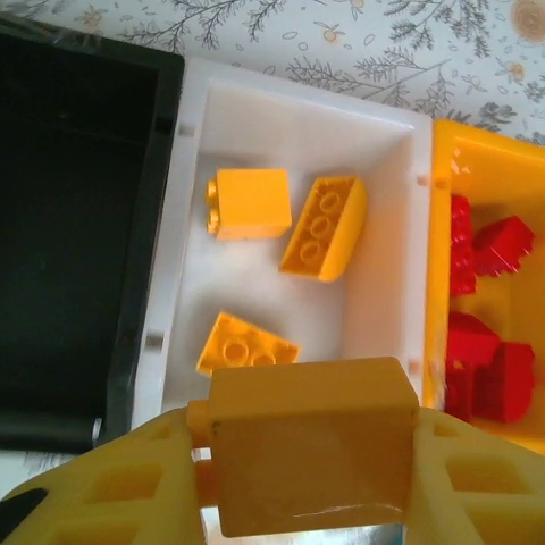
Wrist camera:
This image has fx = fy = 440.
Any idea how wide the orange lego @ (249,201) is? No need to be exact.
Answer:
~4 cm.
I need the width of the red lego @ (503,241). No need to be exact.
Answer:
~4 cm.
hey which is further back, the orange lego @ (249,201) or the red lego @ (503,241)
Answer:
The red lego.
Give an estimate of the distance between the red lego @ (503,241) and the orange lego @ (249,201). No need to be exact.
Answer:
~16 cm.
